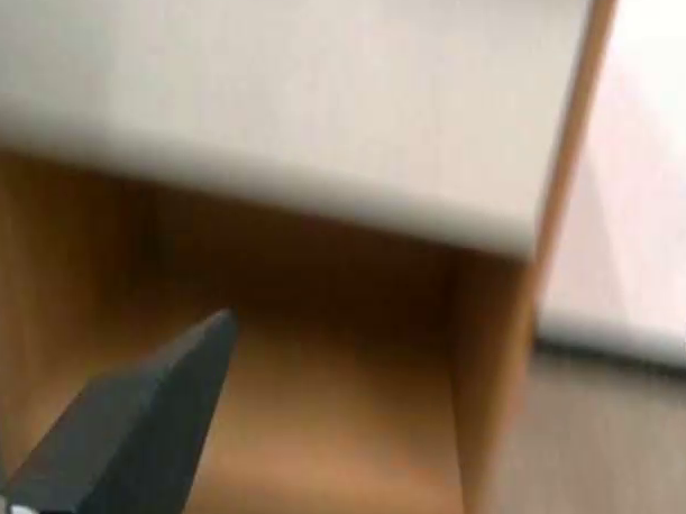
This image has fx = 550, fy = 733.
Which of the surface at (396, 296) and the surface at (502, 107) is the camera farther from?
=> surface at (396, 296)
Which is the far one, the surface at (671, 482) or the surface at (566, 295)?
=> surface at (566, 295)
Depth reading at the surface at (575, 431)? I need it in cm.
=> 65
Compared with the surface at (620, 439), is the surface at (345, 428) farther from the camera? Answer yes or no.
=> No.
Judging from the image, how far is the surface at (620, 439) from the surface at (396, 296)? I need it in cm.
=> 32
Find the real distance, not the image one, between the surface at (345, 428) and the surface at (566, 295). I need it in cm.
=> 39
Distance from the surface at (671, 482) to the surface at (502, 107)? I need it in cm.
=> 49
